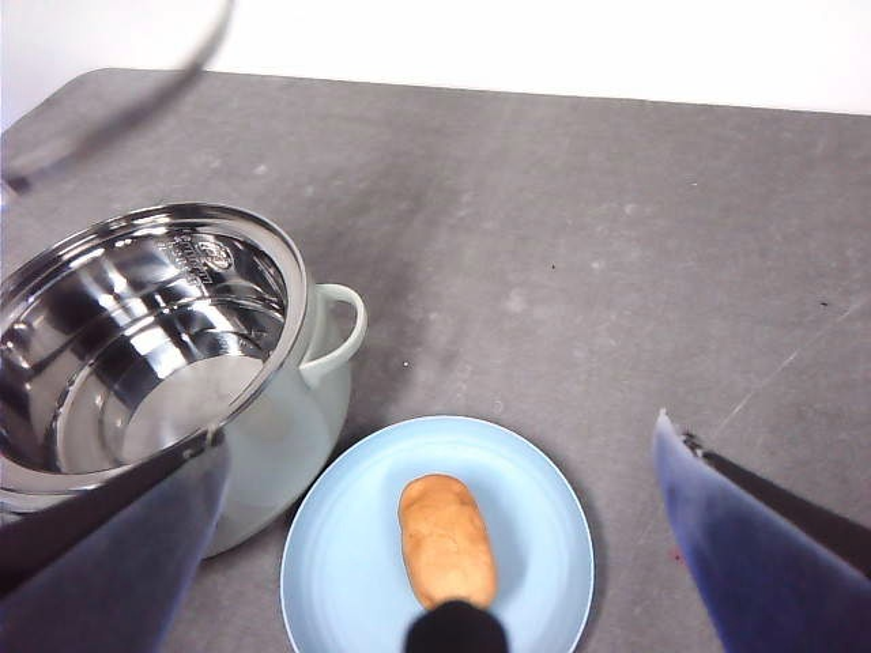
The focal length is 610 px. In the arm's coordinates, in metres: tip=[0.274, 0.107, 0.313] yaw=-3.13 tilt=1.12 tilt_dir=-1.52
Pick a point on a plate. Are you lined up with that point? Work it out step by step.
Plate: pixel (543, 502)
Spot straight below the gripper: below the image
Gap right in the image ≈ 0.045 m
Gap up in the image ≈ 0.128 m
Image right, in the arm's axes = (cos(yaw), sin(yaw)) = (cos(-3.13), sin(-3.13)) = (-1.000, -0.012)
Image up, in the arm's axes = (-sin(yaw), cos(yaw)) = (0.012, -1.000)
Move = gap right · image right + gap up · image up = 0.045 · (-1.000, -0.012) + 0.128 · (0.012, -1.000) = (-0.043, -0.129) m
New position = tip + move = (0.274, 0.107) + (-0.043, -0.129) = (0.231, -0.022) m
Distance to move = √((-0.043)² + (-0.129)²) = 0.136 m
Lined up (within 0.02 m)? 0.136 ≥ 0.02, so no
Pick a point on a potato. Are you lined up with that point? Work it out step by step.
Potato: pixel (447, 540)
Spot straight below the gripper: below the image
Gap right in the image ≈ -0.018 m
Gap up in the image ≈ 0.084 m
Image right, in the arm's axes = (cos(yaw), sin(yaw)) = (cos(-3.13), sin(-3.13)) = (-1.000, -0.012)
Image up, in the arm's axes = (-sin(yaw), cos(yaw)) = (0.012, -1.000)
Move = gap right · image right + gap up · image up = -0.018 · (-1.000, -0.012) + 0.084 · (0.012, -1.000) = (0.019, -0.084) m
New position = tip + move = (0.274, 0.107) + (0.019, -0.084) = (0.293, 0.023) m
Distance to move = √(0.019² + (-0.084)²) = 0.086 m
Lined up (within 0.02 m)? 0.086 ≥ 0.02, so no
